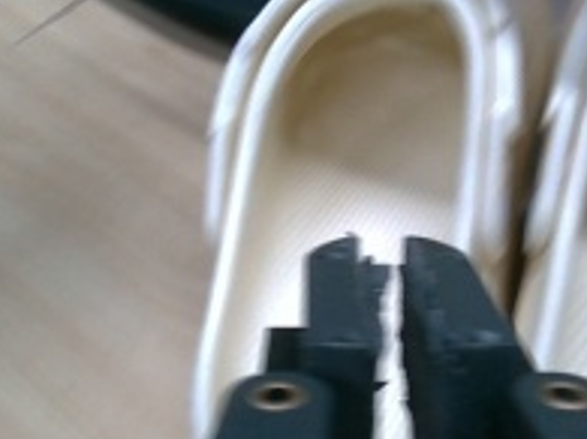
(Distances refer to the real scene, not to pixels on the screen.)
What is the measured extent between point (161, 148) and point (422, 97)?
0.155 meters

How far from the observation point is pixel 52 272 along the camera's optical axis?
0.966 ft

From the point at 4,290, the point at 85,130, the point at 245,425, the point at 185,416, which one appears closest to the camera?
the point at 245,425

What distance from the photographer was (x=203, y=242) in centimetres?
28.4

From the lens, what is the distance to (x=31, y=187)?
0.334m

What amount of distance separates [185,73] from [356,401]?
309 millimetres

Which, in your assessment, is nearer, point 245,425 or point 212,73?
point 245,425

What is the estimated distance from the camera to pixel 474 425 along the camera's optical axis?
0.076m

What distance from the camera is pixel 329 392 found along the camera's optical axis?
73mm

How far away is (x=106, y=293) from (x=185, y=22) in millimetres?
166

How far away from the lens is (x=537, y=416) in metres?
0.066

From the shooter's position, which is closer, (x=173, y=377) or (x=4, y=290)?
(x=173, y=377)

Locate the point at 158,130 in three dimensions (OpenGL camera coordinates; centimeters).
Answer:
(-6.8, 4.4, -33.8)

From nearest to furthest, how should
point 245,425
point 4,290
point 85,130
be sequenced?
1. point 245,425
2. point 4,290
3. point 85,130

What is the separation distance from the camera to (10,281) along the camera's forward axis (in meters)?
0.297

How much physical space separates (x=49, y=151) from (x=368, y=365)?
307 millimetres

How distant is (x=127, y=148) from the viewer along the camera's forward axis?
0.335 m

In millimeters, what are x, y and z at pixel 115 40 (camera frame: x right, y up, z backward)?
(-104, 106, -401)

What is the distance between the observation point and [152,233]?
295 millimetres

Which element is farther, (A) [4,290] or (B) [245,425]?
(A) [4,290]

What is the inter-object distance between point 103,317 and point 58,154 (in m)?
0.113

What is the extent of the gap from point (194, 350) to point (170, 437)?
35 mm

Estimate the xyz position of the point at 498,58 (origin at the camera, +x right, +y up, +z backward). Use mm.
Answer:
(56, 44, -180)
